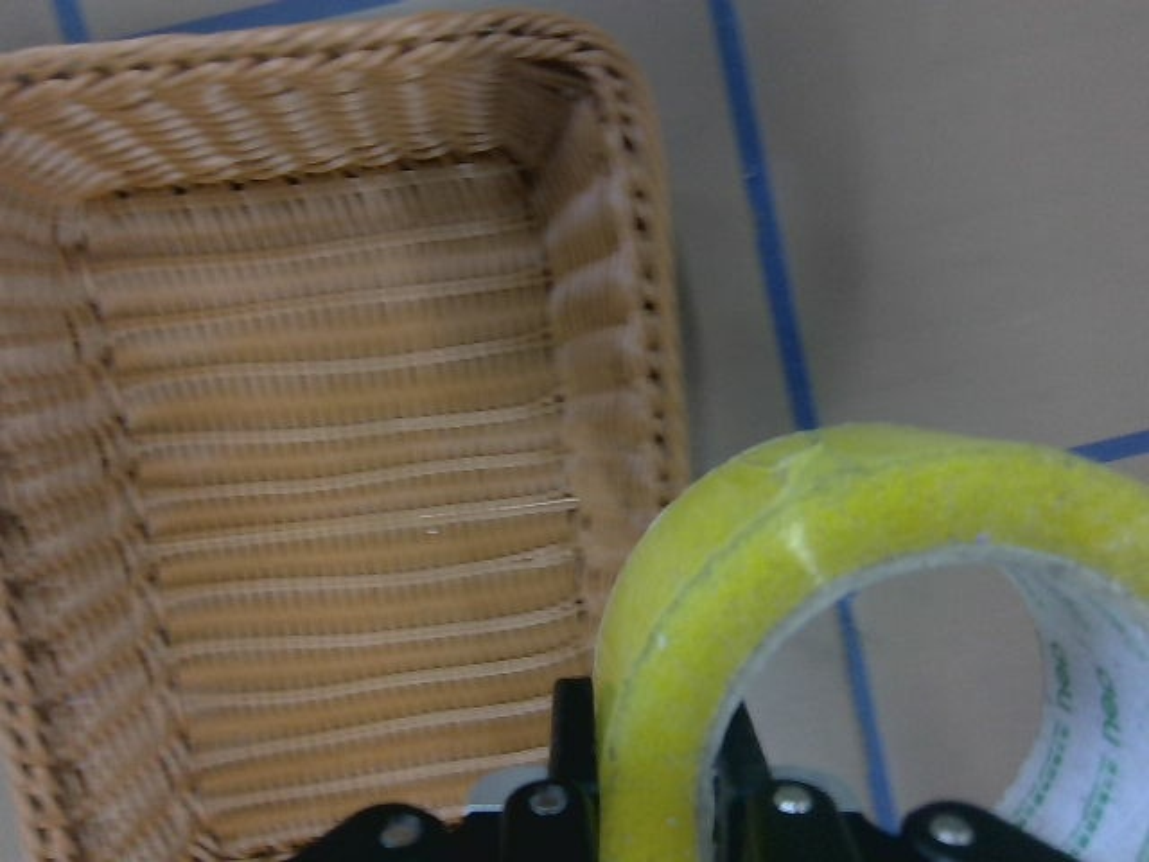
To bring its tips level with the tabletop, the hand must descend 0.19 m.
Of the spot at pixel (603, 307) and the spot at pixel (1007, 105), the spot at pixel (1007, 105) is lower.
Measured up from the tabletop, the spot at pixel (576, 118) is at 0.04 m.
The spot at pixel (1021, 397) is 0.00 m above the tabletop.
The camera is 0.33 m above the tabletop.
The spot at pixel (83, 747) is 0.06 m above the tabletop.
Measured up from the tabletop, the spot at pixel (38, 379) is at 0.04 m.
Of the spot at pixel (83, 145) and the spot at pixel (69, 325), the spot at pixel (83, 145) is higher.
